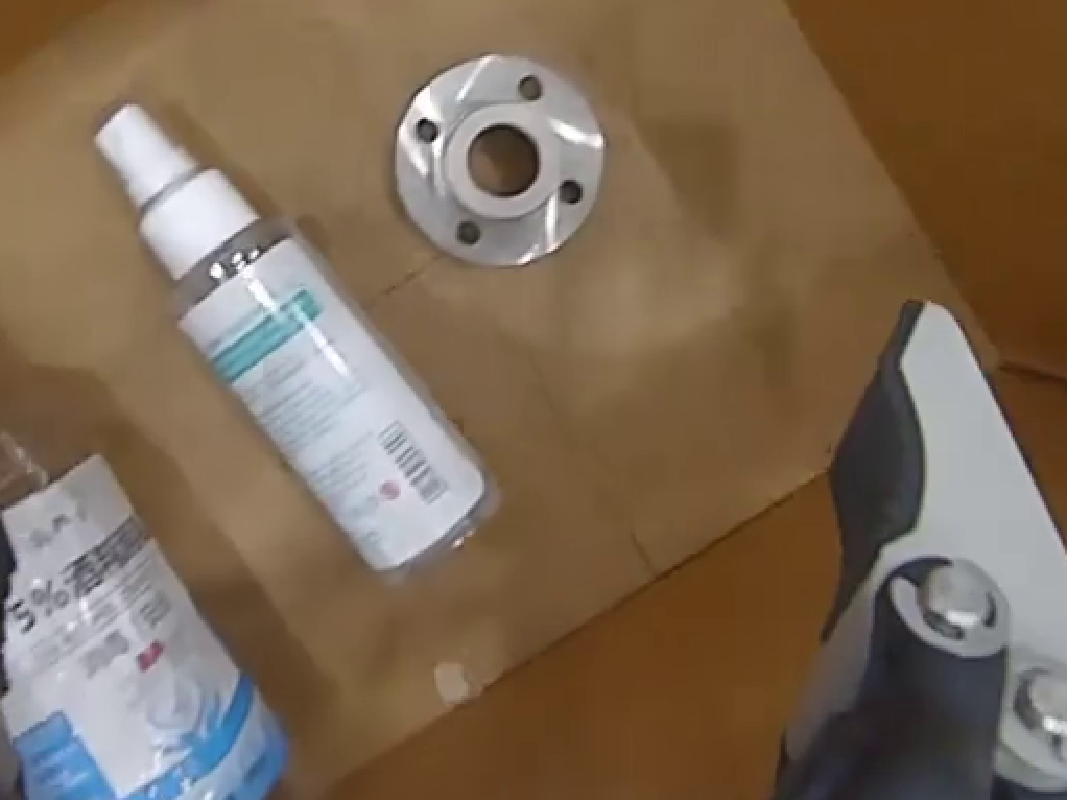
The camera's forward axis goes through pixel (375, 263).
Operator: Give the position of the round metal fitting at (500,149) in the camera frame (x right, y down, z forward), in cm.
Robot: (2.7, -3.0, 26.6)
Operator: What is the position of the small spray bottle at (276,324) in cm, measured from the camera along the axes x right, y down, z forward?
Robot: (-2.9, 1.5, 24.0)
